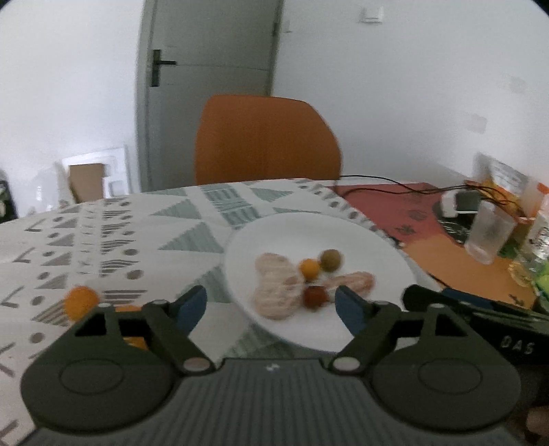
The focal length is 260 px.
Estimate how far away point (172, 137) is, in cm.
140.1
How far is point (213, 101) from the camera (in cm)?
61.1
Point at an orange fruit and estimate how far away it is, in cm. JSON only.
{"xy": [81, 302], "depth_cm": 17.0}
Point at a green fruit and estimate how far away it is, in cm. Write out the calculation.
Location: (331, 260)
Edge pixels: (331, 249), (331, 273)
Size in the image = 273 − 249 = 24 px
Real size ≈ 2.7 cm
Distance from the camera = focal length × real size / size in the image = 260 × 2.7 / 24 = 29.2 cm
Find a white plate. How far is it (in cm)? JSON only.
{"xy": [343, 233], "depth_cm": 31.5}
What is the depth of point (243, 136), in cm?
67.2
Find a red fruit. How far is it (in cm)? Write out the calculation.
Location: (314, 297)
Edge pixels: (302, 298), (329, 298)
Size in the image = 329 − 302 = 27 px
Real size ≈ 2.5 cm
Distance from the camera = focal length × real size / size in the image = 260 × 2.5 / 27 = 24.1 cm
